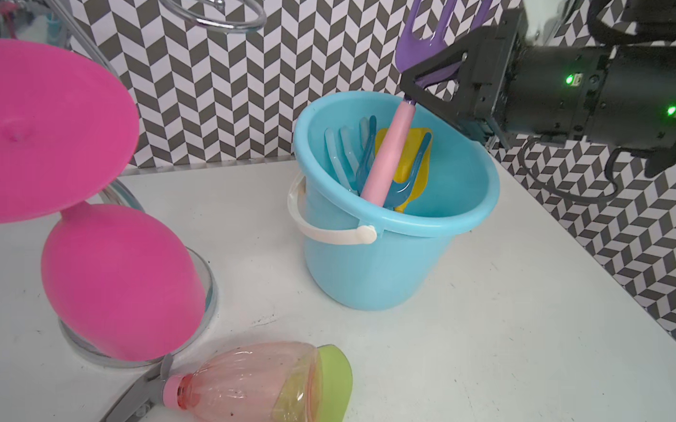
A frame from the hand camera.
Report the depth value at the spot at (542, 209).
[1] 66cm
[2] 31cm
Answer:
1
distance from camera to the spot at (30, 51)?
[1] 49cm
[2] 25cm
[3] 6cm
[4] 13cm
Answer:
4
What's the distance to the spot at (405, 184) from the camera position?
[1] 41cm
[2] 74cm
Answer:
1
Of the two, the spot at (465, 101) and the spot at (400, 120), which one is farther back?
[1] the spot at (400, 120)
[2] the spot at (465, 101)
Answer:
1
